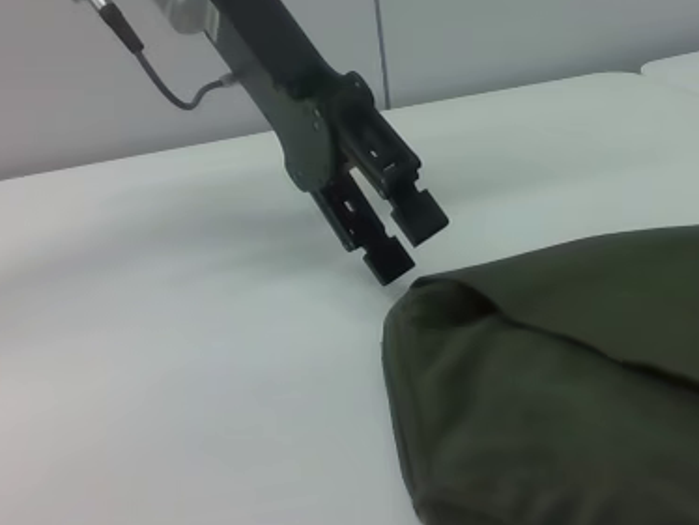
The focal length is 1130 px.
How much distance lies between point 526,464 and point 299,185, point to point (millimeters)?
~219 millimeters
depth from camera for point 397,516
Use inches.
~15.6 inches
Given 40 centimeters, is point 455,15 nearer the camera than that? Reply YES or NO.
NO
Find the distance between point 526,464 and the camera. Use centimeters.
~39.3 centimeters
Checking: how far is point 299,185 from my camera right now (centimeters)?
~56.3 centimeters
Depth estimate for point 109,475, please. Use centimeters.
~44.7 centimeters
